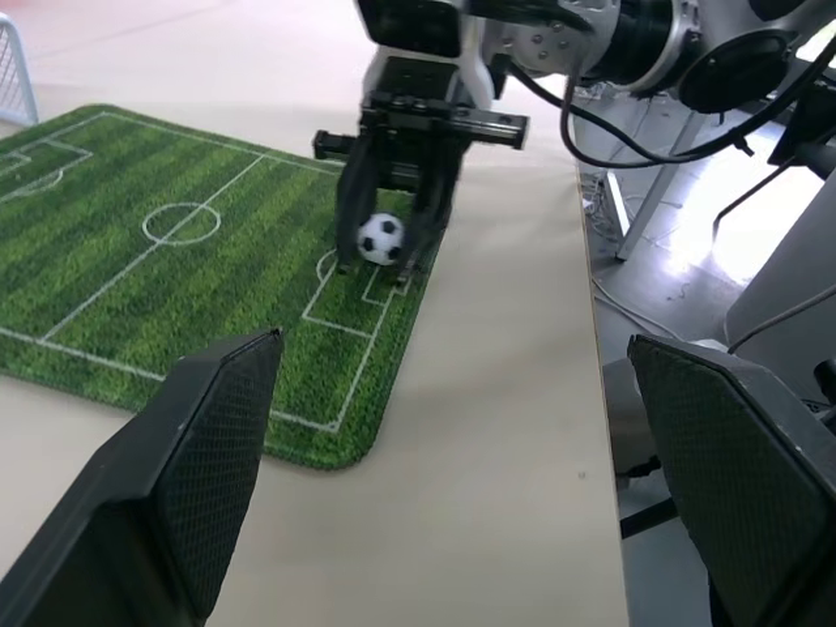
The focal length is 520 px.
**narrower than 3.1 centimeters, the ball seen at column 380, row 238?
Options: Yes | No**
Yes

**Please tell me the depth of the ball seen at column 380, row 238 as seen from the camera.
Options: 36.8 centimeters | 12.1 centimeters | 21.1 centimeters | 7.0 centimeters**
21.1 centimeters

